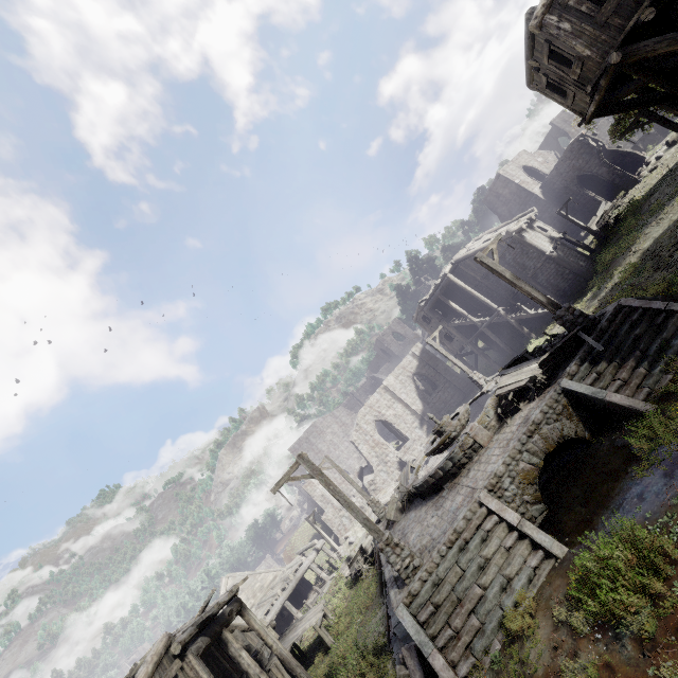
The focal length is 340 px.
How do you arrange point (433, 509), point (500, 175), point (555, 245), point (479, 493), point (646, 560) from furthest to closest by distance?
point (500, 175) → point (555, 245) → point (433, 509) → point (479, 493) → point (646, 560)

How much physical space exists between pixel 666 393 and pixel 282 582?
27.8m

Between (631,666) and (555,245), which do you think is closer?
(631,666)

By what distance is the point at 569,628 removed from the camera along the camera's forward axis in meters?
6.25

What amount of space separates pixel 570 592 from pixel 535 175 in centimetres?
4553

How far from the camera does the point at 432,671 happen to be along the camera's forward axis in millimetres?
8445

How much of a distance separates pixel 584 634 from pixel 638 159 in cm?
4165

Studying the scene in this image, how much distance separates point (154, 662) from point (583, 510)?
12319 millimetres

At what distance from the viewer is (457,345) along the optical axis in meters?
33.2

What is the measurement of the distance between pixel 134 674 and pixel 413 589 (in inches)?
359

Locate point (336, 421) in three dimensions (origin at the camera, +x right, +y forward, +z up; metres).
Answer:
(-0.44, 55.88, -13.53)

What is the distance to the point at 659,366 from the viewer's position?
30.8 feet

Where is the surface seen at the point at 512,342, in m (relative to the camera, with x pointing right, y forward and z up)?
(16.06, 31.44, -0.34)

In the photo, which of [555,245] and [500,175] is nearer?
[555,245]

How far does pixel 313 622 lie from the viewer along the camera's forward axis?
1636cm

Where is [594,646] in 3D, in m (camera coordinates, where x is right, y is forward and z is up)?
(4.24, 5.61, -5.10)

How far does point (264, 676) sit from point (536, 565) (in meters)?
10.7

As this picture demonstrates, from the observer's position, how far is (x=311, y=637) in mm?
20688

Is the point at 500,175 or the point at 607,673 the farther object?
the point at 500,175

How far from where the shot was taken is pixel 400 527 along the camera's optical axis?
48.6 ft

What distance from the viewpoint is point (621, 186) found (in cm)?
3145

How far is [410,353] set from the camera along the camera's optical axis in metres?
38.3

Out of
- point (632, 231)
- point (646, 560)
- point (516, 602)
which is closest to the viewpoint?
point (646, 560)
